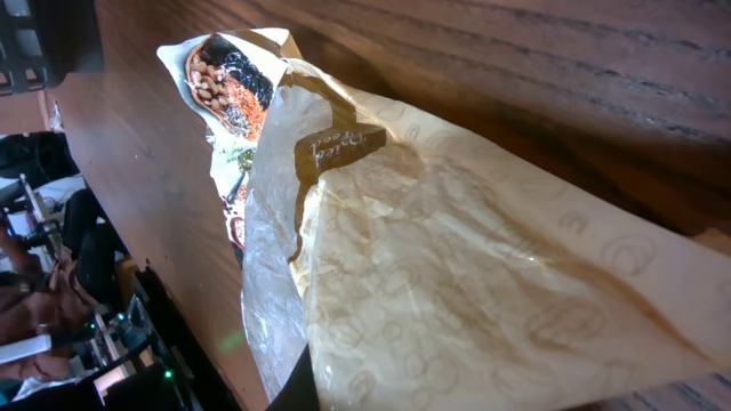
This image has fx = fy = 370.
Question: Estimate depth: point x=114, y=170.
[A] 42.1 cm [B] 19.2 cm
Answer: [A]

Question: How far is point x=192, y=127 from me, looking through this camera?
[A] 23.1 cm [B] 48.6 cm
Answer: [A]

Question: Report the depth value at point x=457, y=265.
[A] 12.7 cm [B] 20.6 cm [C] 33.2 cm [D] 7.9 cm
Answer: [D]

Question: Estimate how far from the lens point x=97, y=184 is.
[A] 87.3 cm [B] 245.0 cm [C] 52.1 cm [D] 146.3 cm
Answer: [C]

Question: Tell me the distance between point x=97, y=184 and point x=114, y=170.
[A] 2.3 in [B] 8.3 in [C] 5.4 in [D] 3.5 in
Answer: [C]

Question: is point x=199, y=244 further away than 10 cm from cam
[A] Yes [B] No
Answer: [A]

